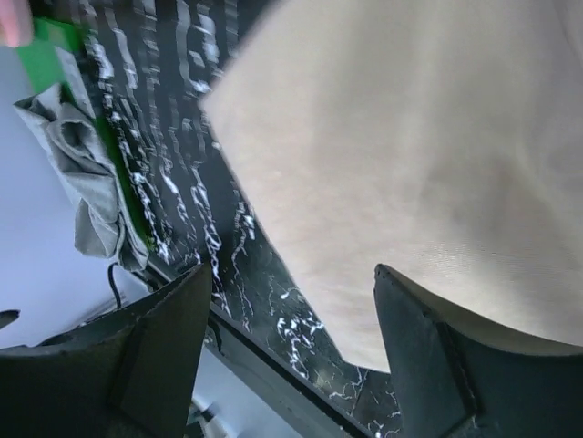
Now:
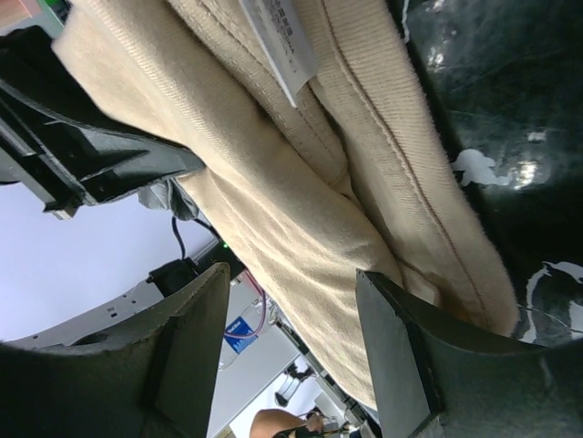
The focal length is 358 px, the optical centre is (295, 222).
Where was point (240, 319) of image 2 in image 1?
hidden
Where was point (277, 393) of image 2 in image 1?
out of view
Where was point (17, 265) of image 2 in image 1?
out of view
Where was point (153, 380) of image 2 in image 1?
on the gripper
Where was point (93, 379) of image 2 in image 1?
on the gripper
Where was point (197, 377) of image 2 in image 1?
on the gripper
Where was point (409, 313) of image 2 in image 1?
on the gripper
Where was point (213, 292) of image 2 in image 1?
on the gripper
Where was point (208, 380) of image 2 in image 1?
on the gripper
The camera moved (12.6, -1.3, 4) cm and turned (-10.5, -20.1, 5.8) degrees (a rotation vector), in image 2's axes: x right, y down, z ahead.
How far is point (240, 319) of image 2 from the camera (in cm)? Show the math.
Same point in image 1: hidden, so can't triangulate
Estimated depth ≈ 89.9 cm
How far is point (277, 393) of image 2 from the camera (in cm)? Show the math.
Same point in image 1: out of view, so can't triangulate
Estimated depth ≈ 279.3 cm
